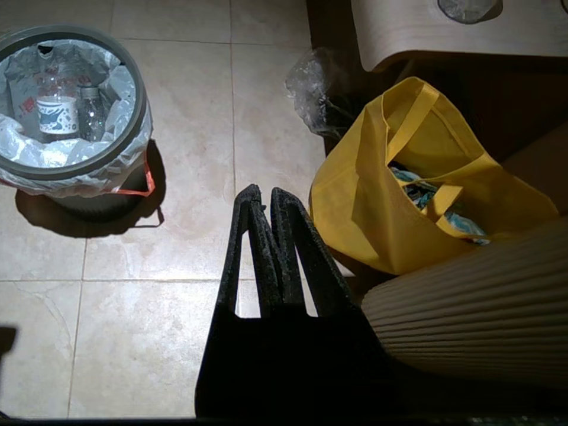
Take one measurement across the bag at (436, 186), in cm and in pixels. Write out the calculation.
Real span: about 27.8 cm
Edge pixels: (363, 262), (479, 143)
Apparent span = sqrt((479 - 363)^2 + (262 - 143)^2) = 166 px
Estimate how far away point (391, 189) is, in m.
0.54
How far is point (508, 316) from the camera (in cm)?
36.7
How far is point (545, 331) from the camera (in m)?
0.33
